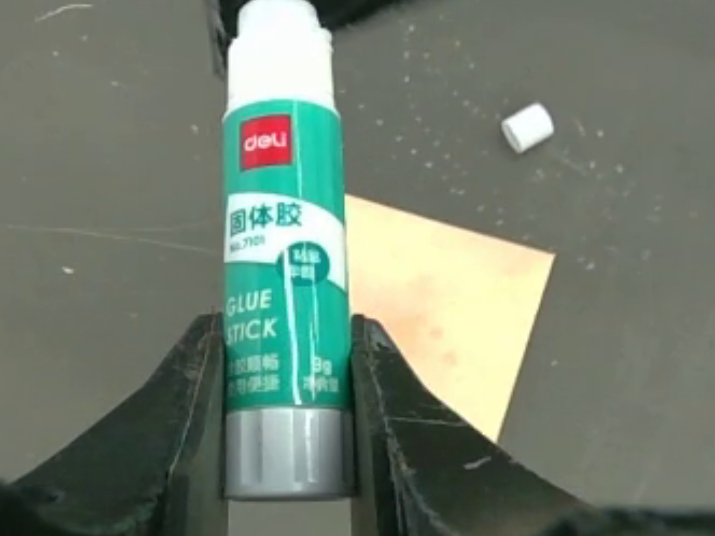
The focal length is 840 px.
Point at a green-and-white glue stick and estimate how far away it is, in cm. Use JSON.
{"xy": [287, 323], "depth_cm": 12.5}
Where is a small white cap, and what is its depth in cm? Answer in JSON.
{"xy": [283, 50], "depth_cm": 14.1}
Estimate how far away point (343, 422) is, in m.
0.12
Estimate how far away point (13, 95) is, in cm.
54.8
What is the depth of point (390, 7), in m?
0.19
